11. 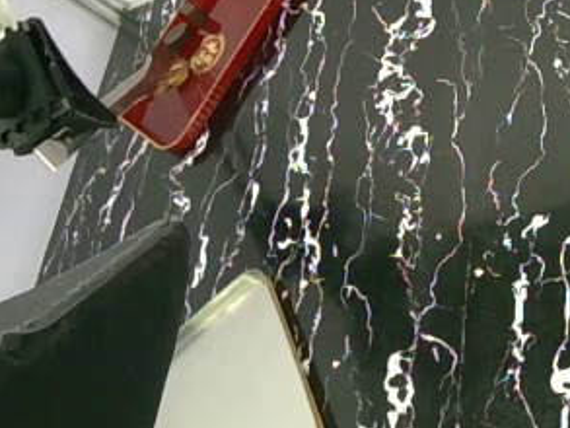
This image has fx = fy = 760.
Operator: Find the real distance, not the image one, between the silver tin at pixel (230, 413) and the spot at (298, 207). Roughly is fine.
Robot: 182 mm
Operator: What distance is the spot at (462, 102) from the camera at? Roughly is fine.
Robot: 610 mm
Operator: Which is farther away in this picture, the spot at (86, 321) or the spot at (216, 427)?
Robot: the spot at (216, 427)
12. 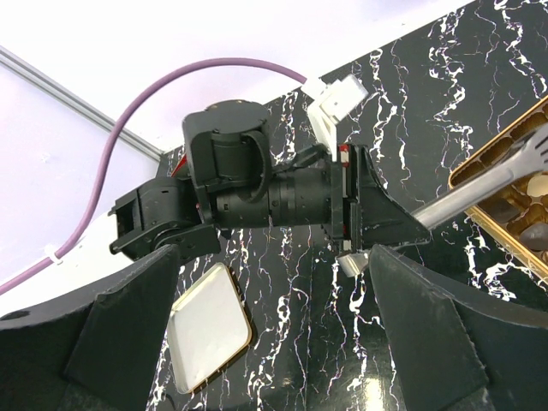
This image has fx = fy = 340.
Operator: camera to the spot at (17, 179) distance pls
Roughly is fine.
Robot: 800 mm
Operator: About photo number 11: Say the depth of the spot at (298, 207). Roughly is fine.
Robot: 697 mm
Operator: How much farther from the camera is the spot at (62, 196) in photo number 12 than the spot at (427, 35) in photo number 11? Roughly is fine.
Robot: 207 mm
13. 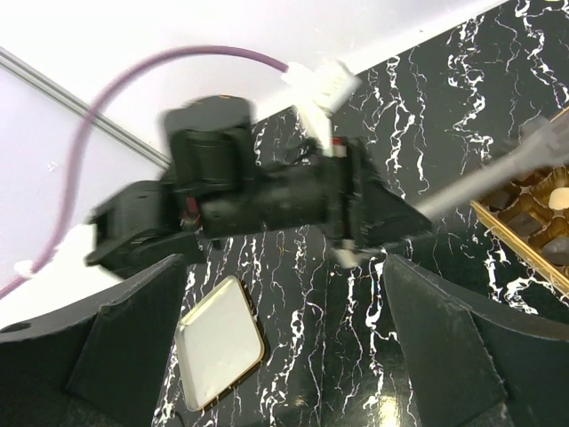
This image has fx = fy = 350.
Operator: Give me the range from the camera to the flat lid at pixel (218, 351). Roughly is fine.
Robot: 632 mm
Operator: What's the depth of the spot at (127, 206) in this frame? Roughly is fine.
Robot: 285 mm
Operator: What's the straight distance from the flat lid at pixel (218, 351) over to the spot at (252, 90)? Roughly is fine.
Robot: 597 mm
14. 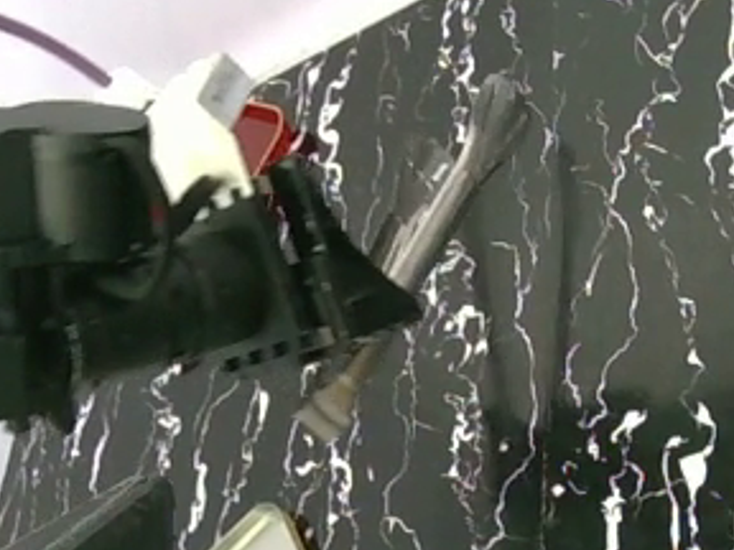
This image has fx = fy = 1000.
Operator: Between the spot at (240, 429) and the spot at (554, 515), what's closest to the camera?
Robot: the spot at (554, 515)
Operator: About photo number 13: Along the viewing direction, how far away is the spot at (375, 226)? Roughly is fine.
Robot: 309 mm
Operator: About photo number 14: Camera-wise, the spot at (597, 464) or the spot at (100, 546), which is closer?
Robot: the spot at (100, 546)
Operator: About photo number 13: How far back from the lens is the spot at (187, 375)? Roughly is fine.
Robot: 646 mm
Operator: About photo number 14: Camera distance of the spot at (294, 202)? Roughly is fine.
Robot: 493 mm
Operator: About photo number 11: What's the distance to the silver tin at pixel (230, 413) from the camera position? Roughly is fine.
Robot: 658 mm
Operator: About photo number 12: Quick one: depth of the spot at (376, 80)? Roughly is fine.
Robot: 654 mm
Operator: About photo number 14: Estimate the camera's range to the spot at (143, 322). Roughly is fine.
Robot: 436 mm
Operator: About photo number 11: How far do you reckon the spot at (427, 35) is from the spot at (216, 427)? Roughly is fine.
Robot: 380 mm
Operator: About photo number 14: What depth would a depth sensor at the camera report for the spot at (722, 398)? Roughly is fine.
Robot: 494 mm
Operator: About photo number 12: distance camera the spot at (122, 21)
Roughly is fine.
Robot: 724 mm
